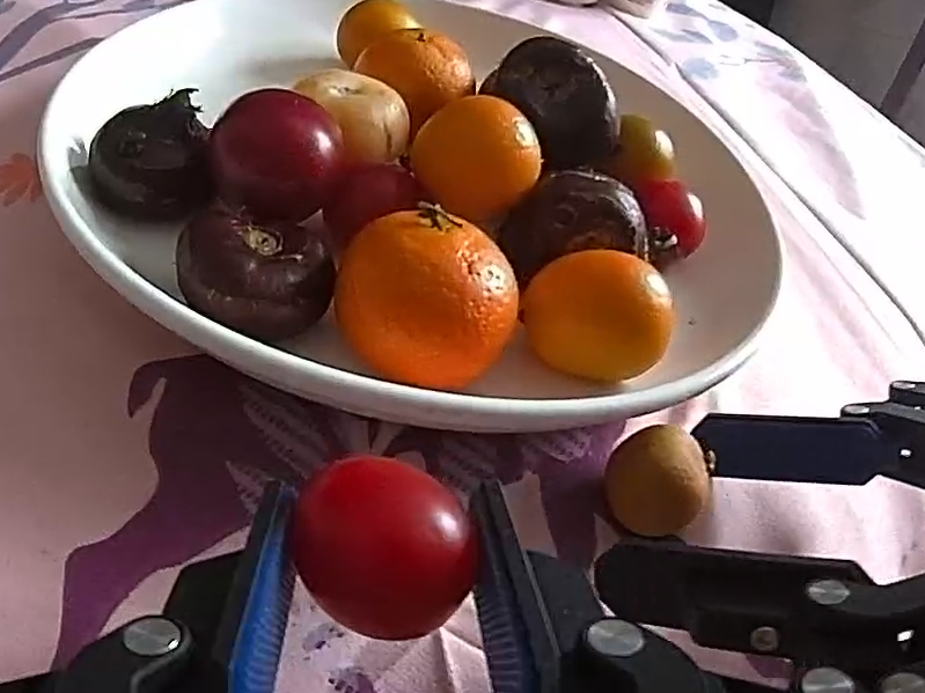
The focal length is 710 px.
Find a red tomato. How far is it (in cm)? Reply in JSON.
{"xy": [380, 540], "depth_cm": 10.3}
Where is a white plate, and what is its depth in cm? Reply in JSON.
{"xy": [246, 39], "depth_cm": 29.0}
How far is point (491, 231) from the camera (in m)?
0.209
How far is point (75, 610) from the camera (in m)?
0.132
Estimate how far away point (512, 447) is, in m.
0.180
